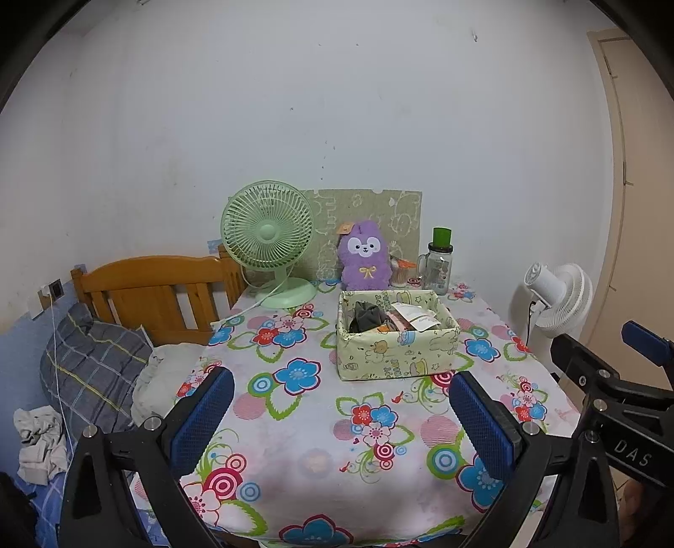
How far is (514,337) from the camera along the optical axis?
504 millimetres

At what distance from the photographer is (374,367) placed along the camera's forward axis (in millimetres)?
403

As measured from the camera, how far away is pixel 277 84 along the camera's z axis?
56.2cm

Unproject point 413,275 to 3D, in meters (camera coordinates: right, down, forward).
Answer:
(0.242, -0.064, 0.827)

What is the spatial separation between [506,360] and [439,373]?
0.165m

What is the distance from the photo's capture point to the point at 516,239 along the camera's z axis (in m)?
0.786

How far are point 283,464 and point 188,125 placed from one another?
91.6 centimetres

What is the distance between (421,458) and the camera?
28.1cm

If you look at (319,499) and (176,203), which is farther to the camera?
(176,203)

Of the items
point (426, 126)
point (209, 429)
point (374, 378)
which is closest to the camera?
point (209, 429)

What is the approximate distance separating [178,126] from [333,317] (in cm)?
78.7

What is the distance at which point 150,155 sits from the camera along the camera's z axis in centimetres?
61.5

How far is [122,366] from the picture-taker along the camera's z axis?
0.648 m

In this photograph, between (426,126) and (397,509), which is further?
(426,126)

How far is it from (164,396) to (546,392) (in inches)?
31.58

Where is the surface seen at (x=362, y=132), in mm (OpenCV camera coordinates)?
(65, -470, 644)

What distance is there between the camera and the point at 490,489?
8.44 inches

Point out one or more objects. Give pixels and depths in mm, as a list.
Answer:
- dark cloth [367,316]: 453 mm
- box [396,354]: 391 mm
- green fan [268,230]: 533 mm
- table [295,426]: 339 mm
- purple plush toy [365,257]: 695 mm
- green-capped jar [439,266]: 684 mm
